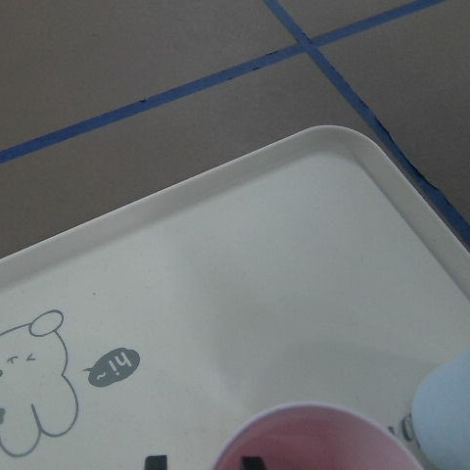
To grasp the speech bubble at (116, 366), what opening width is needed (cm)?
Probably around 1.5 centimeters.
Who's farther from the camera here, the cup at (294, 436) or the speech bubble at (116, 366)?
The speech bubble, I'd say.
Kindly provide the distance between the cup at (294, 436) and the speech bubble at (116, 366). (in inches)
I get 3.7 inches.
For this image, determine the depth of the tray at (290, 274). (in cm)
Approximately 26.2 centimeters.
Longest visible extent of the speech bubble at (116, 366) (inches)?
I'd guess 1.1 inches.
